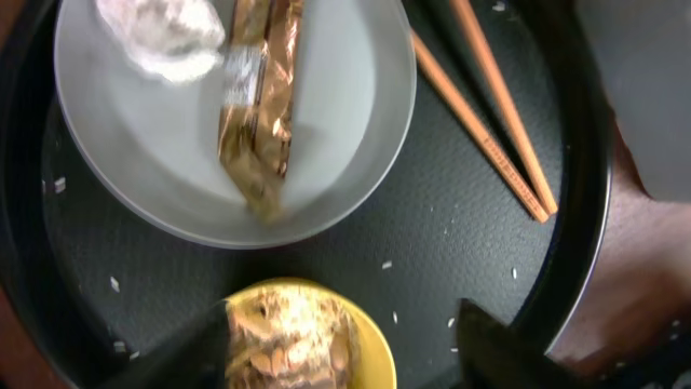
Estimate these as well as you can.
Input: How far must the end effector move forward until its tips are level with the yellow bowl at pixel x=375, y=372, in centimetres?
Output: About 6.5 cm.
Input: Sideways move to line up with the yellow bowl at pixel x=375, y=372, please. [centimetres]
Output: 1.7 cm to the right.
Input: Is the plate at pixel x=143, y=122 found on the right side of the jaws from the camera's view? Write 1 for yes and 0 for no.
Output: 0
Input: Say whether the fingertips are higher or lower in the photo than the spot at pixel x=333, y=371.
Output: Higher.
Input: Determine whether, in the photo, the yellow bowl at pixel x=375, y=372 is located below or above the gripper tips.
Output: Below.
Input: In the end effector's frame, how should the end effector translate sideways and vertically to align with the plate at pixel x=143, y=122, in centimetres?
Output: 11.5 cm to the left / 2.2 cm up.
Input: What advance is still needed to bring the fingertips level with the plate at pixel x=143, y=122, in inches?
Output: About 4.9 in.
